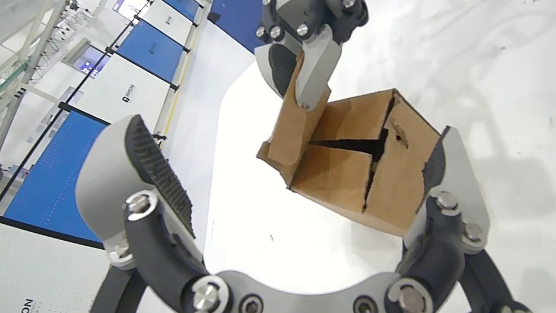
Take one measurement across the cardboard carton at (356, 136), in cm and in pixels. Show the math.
Actual size ~ 8.5 cm
Endpoints: (326, 207), (376, 92)
Apparent size = sqrt((376 - 326)**2 + (207 - 92)**2) = 125 px
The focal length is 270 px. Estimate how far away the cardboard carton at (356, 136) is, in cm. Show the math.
Depth = focal length * actual size / apparent size = 270 * 8.5 / 125 = 18.4 cm
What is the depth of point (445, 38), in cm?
28.3
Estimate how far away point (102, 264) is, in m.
2.309
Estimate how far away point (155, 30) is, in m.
4.874
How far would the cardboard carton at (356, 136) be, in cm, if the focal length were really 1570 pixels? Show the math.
Depth = focal length * actual size / apparent size = 1570 * 8.5 / 125 = 106.8 cm
